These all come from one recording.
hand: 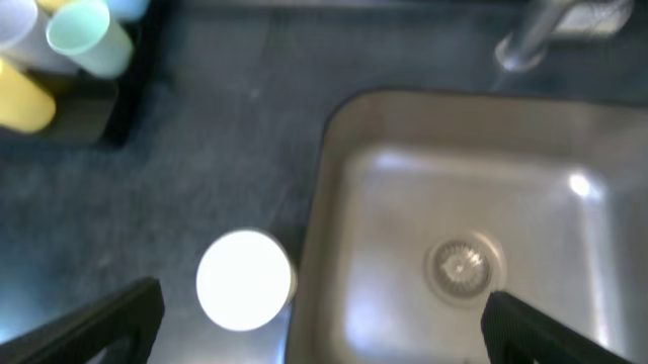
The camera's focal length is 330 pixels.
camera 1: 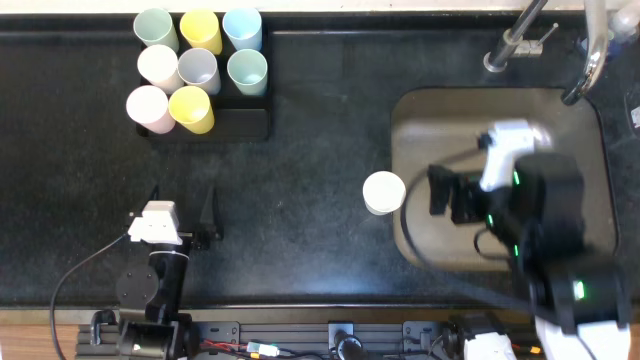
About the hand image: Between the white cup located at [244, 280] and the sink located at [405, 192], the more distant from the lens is the sink.
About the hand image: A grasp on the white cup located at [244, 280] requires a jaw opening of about 7.4 cm.
